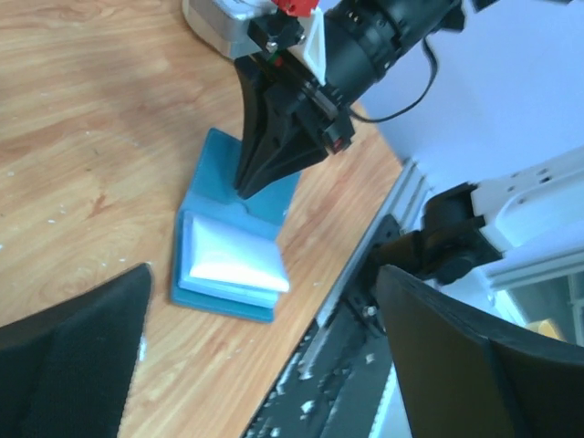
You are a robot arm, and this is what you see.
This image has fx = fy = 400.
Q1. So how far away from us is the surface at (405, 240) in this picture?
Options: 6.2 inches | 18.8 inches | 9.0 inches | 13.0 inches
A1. 18.8 inches

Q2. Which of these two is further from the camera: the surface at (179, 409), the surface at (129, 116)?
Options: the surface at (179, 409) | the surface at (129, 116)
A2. the surface at (129, 116)

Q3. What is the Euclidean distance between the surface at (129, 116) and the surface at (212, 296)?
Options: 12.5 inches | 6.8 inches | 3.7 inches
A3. 6.8 inches

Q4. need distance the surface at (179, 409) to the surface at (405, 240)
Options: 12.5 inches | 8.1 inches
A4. 12.5 inches

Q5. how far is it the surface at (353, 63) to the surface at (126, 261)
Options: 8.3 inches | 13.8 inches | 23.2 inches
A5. 8.3 inches

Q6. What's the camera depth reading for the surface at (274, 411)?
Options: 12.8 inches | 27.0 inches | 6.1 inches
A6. 12.8 inches

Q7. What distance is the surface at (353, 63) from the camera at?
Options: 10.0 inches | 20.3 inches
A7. 10.0 inches

